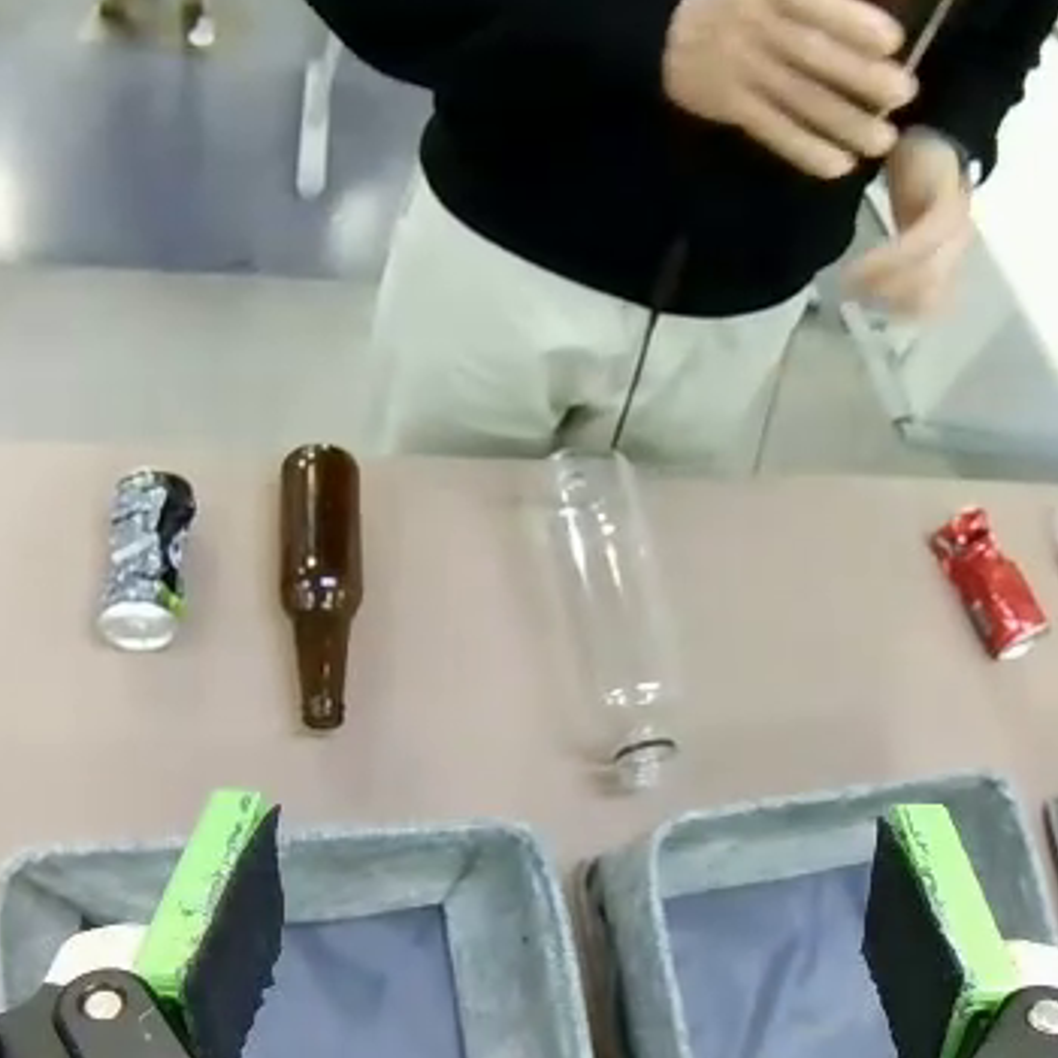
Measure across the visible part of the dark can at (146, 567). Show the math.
Real span ≈ 11.5 cm
Edges: (137, 651), (158, 471)
Span in the image = √((158 - 137)² + (651 - 471)²) = 181 px
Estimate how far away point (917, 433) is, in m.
2.344
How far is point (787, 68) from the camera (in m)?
0.452
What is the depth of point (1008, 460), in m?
2.412
